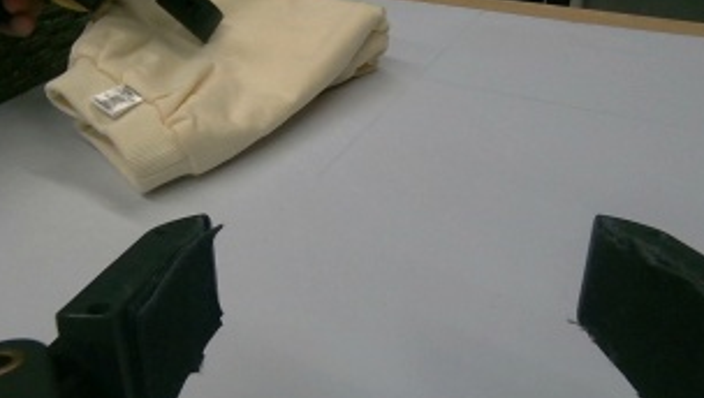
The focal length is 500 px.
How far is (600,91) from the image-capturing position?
1.098 ft

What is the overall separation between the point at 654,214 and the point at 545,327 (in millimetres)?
96

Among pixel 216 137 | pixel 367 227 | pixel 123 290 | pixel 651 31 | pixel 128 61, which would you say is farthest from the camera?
pixel 651 31

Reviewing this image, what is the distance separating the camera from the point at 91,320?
0.211 feet

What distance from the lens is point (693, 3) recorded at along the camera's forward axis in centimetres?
146.3

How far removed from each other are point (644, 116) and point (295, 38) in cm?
22.4

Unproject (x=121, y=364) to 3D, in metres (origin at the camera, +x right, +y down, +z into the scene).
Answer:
(-0.031, 0.022, 0.066)

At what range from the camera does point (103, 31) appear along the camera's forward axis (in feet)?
0.993

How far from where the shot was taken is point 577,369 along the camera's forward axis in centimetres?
17.5

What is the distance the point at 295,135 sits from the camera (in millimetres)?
306

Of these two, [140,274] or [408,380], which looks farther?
[408,380]

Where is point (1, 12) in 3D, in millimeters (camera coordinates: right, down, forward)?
(-207, -110, 304)

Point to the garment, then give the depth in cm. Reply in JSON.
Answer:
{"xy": [225, 61], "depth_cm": 32.5}

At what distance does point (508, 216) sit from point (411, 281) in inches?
2.54

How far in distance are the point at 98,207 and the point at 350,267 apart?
0.459 feet

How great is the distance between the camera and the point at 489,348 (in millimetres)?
184

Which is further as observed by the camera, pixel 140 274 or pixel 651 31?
pixel 651 31

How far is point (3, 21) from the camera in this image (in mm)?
307
